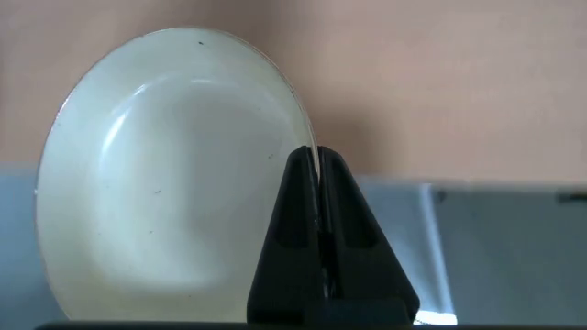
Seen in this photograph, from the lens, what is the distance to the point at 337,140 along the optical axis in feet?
0.567

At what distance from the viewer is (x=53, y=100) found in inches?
8.78

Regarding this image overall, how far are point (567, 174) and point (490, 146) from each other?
0.037m

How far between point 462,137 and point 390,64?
5.8cm

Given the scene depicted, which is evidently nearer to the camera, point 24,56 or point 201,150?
point 201,150

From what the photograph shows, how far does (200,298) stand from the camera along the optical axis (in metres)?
0.156

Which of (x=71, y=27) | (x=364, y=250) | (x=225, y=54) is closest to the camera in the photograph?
(x=364, y=250)

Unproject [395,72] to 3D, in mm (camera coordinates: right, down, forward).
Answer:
(60, -53, 173)

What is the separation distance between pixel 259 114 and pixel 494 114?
4.93 inches

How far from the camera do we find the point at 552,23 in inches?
6.28

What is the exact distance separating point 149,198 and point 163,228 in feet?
0.064

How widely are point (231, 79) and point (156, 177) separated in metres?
0.071

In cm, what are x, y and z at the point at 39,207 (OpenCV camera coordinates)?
(-12.9, 2.2, 14.9)

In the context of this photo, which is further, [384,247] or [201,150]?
[201,150]

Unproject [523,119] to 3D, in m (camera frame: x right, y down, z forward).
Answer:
(0.120, -0.023, 0.154)

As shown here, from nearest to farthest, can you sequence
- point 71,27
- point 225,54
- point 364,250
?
point 364,250 < point 225,54 < point 71,27

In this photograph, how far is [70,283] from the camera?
14.8 cm

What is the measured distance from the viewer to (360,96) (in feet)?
0.572

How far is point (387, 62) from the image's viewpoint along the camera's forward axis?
175 millimetres

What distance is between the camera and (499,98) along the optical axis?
0.158m

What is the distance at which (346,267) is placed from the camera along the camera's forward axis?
0.243ft

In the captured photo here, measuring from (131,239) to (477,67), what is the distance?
21.6cm

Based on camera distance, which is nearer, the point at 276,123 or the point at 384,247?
the point at 384,247
